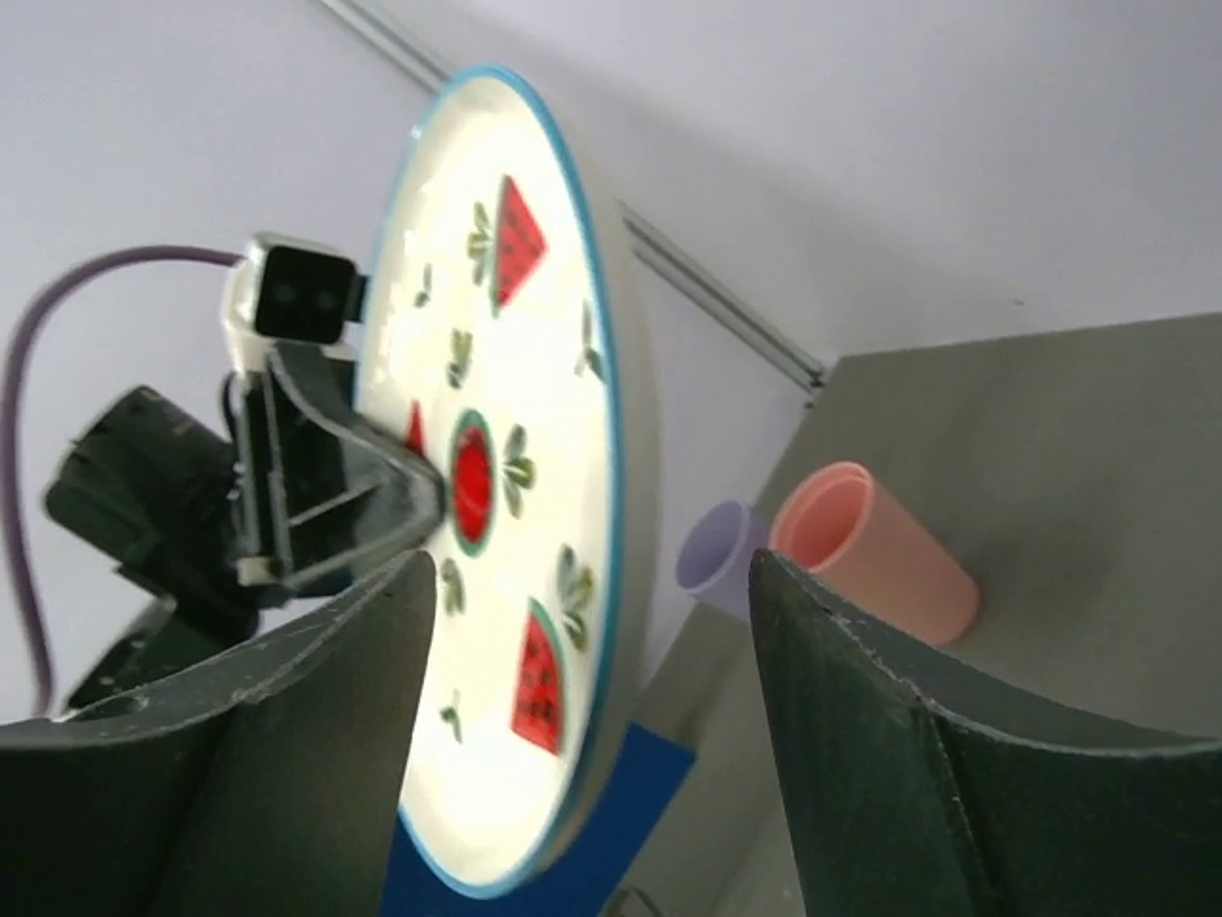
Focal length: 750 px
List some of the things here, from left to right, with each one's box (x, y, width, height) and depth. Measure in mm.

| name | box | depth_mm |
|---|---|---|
| blue flat board | [380, 724, 315, 193] | 658 |
| purple cup | [676, 501, 93, 120] | 618 |
| pink cup | [769, 462, 211, 184] | 526 |

